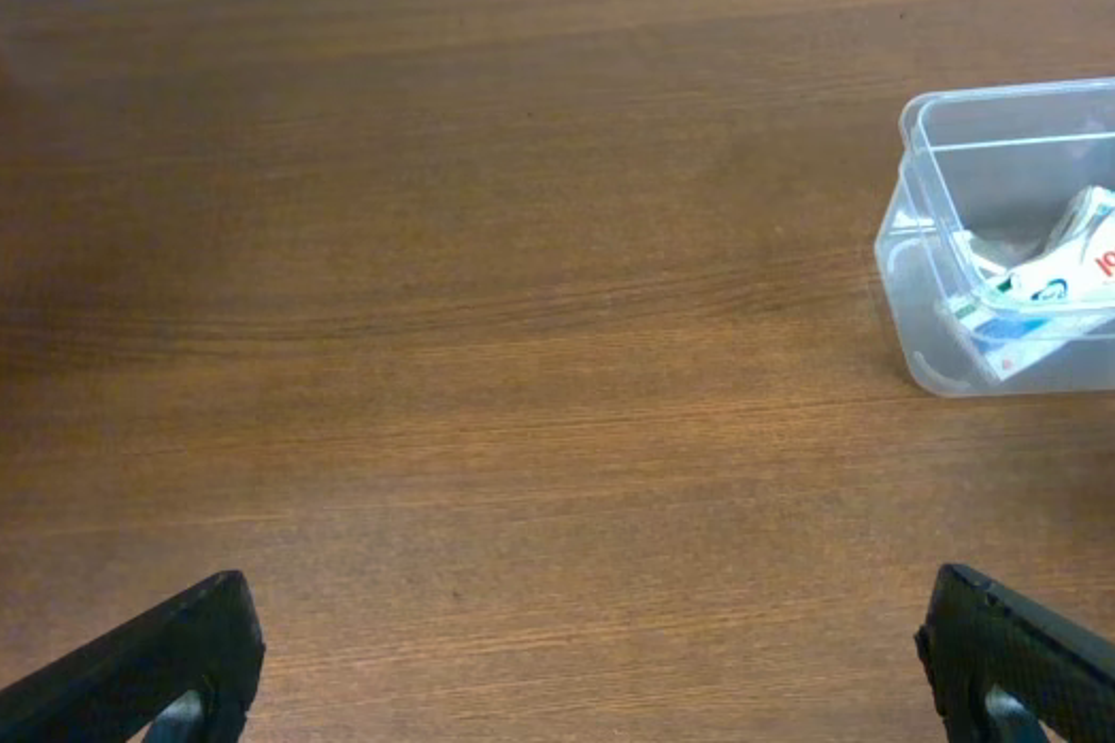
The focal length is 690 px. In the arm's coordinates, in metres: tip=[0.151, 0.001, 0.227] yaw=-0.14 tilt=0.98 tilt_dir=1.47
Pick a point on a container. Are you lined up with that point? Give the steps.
Container: pixel (1013, 145)
Spot straight below the gripper: (624, 711)
Gap right in the picture ~ 0.209 m
Gap up in the picture ~ 0.263 m
Picture right, in the arm's axes = (cos(yaw), sin(yaw)) = (cos(-0.14), sin(-0.14)) = (0.990, -0.140)
Picture up, in the arm's axes = (-sin(yaw), cos(yaw)) = (0.140, 0.990)
Move = gap right * picture right + gap up * picture up = 0.209 * (0.990, -0.140) + 0.263 * (0.140, 0.990) = (0.244, 0.231) m
New position = tip + move = (0.151, 0.001) + (0.244, 0.231) = (0.395, 0.232) m
Distance to move = sqrt(0.244**2 + 0.231**2) = 0.336 m
Lined up (within 0.02 m)? 0.336 >= 0.02, so no
